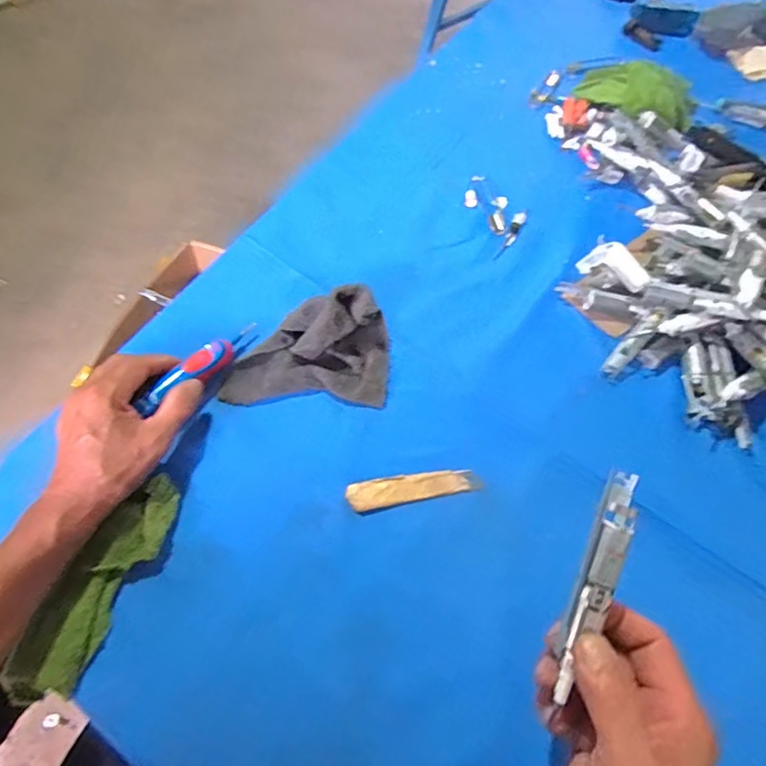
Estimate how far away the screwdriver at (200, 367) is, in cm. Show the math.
Opposite edges: (136, 411), (254, 327)
Actual size parallel to the image plane ≈ 12.8 cm
Size in the image = sqrt((254 - 136)^2 + (411 - 327)^2) = 145 px
Focal length ≈ 540 px
Depth = focal length * actual size / size in the image = 540 * 12.8 / 145 = 47.7 cm
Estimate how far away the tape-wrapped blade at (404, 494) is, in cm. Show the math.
Opposite edges: (346, 501), (474, 475)
Actual size parallel to the image plane ≈ 10.9 cm
Size in the image = sqrt((474 - 346)^2 + (501 - 475)^2) = 131 px
Depth = focal length * actual size / size in the image = 540 * 10.9 / 131 = 44.9 cm
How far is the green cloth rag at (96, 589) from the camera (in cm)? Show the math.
Opposite edges: (167, 473), (20, 707)
Actual size parallel to the image plane ≈ 20.6 cm
Size in the image = sqrt((167 - 20)^2 + (707 - 473)^2) = 276 px
Depth = focal length * actual size / size in the image = 540 * 20.6 / 276 = 40.3 cm
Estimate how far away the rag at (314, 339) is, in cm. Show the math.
Opposite edges: (217, 393), (387, 393)
Actual size parallel to the image plane ≈ 15.5 cm
Size in the image = 387 - 217 = 170 px
Depth = focal length * actual size / size in the image = 540 * 15.5 / 170 = 49.2 cm
